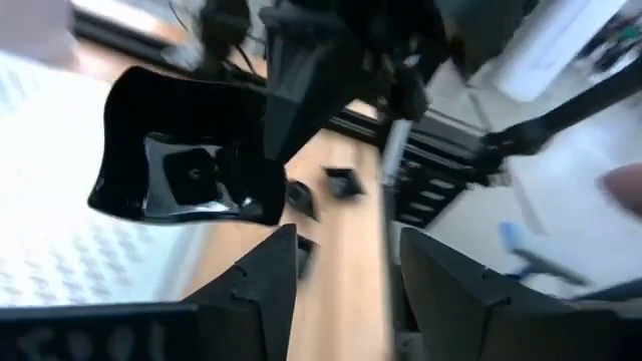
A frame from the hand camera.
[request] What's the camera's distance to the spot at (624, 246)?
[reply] 102.7 in
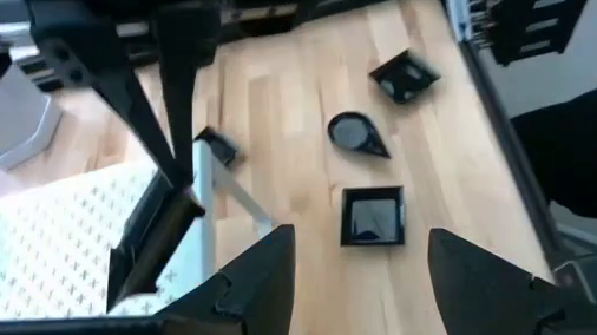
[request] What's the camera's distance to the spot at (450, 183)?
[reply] 15.1 in
